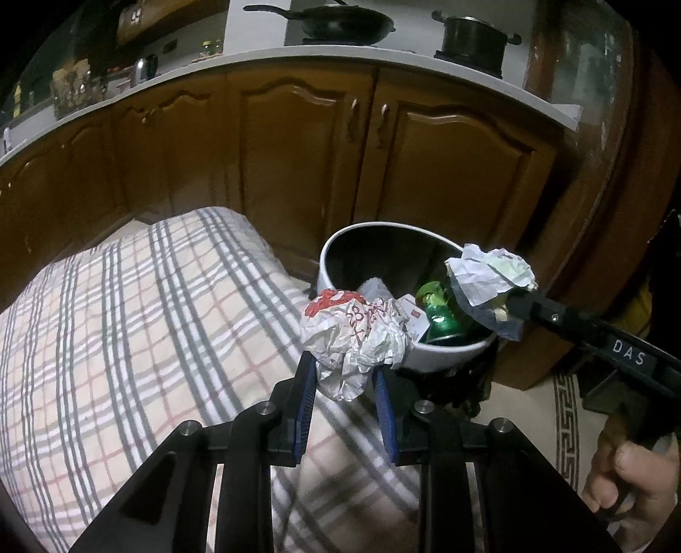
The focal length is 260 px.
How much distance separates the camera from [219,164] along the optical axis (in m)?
0.78

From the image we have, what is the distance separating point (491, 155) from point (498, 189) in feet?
0.28

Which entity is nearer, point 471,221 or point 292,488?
point 292,488

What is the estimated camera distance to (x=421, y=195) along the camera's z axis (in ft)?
2.04

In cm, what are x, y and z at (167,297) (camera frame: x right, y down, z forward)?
(-17.4, 1.2, 23.3)

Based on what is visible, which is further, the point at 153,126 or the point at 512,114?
the point at 153,126

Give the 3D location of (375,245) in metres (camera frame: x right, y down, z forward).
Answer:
(0.046, -0.053, 0.350)

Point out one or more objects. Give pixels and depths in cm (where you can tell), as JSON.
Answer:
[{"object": "pot", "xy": [472, 39]}, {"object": "white countertop", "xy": [255, 57]}, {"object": "paper ball", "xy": [489, 276]}, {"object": "round white bin", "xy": [340, 243], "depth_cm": 30.2}, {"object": "checked cloth", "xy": [127, 323], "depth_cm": 20.4}, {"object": "black pan", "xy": [340, 21]}]

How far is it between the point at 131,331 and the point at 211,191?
813 millimetres

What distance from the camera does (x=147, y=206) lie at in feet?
3.48

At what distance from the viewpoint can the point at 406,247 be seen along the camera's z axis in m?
0.36

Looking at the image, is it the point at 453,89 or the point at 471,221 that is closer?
the point at 453,89

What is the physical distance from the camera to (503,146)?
1.534 feet

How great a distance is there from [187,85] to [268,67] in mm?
352

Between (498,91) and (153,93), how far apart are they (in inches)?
45.19

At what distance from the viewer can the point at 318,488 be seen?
133 millimetres

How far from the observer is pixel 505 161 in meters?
0.49

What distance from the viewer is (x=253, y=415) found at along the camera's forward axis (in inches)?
2.86
